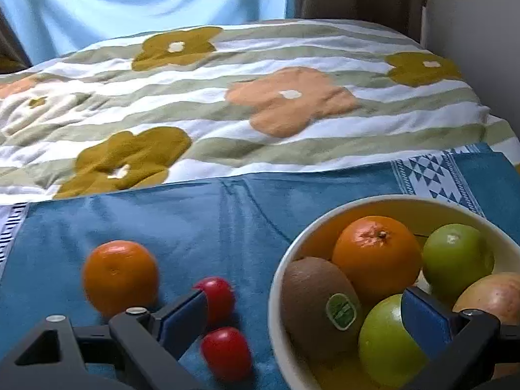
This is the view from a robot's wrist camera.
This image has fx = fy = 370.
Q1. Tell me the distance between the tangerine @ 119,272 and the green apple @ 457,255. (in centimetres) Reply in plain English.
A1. Approximately 22.7 centimeters.

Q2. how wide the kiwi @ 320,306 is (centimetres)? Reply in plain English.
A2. 4.7 centimeters, roughly.

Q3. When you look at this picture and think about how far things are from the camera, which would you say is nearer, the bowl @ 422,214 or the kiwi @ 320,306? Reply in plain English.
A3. The kiwi, it seems.

